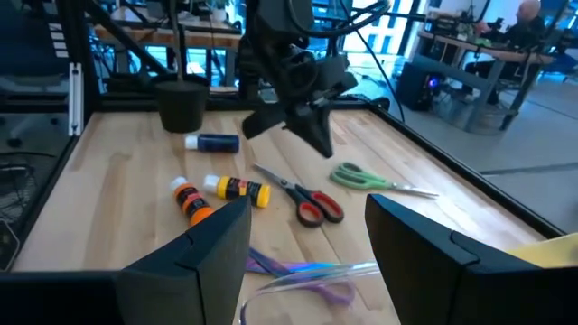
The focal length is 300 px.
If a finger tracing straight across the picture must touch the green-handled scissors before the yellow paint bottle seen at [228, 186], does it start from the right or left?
right
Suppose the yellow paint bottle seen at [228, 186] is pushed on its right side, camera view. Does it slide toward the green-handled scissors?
no
